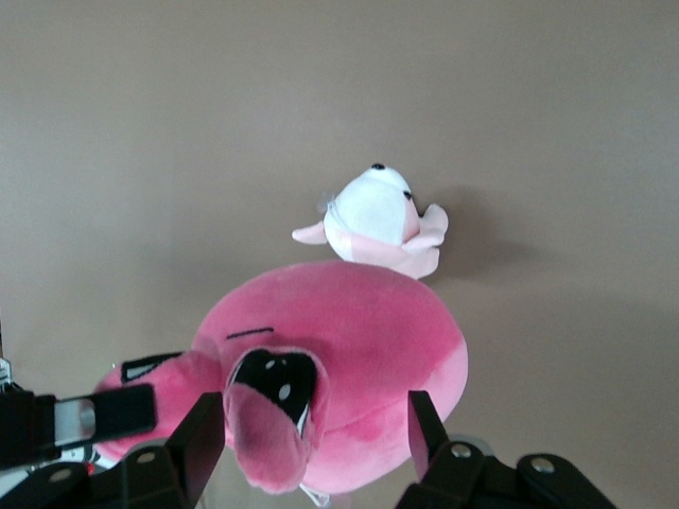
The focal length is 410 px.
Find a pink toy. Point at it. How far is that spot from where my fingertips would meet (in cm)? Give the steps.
Where the fingertips would meet: at (315, 405), depth ≈ 16.4 cm
Pink toy: at (314, 350), depth ≈ 18.8 cm
Forward = object depth - fingertip depth = 18.8 - 16.4 = 2.4 cm
Right of the fingertips ≈ -0.2 cm
Down from the fingertips ≈ -1.7 cm
Total distance = sqrt(forward^2 + right^2 + down^2) = sqrt(2.4^2 + (-0.2)^2 + (-1.7)^2) = 2.9 cm
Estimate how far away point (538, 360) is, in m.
0.514
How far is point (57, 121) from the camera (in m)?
0.942
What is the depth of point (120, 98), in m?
0.821
